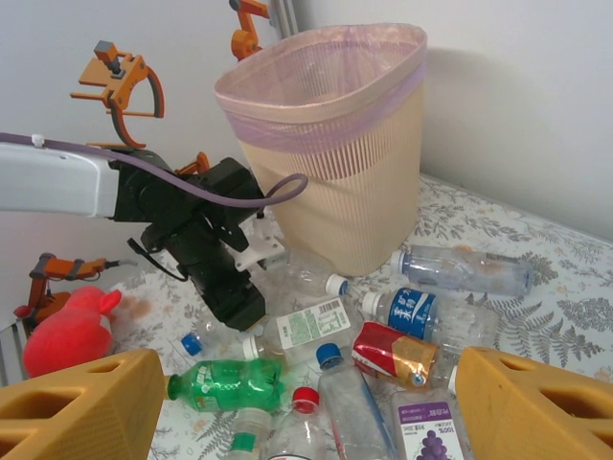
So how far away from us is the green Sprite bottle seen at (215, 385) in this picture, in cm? 44.9
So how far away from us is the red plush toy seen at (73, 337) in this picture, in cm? 51.7
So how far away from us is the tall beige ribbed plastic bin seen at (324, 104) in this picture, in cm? 38.6
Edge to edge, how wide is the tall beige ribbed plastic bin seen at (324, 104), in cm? 25.6
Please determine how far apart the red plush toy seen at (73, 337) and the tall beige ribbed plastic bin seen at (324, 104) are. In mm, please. 459
